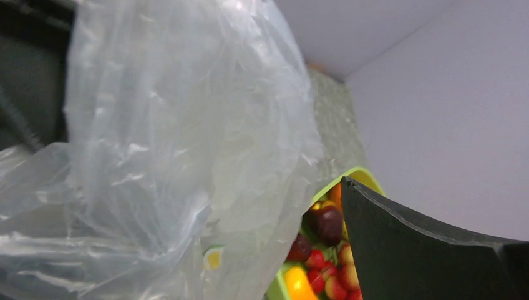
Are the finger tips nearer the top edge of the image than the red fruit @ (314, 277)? Yes.
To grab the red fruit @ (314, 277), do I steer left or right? Right.
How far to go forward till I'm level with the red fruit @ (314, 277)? About 4.4 centimetres.
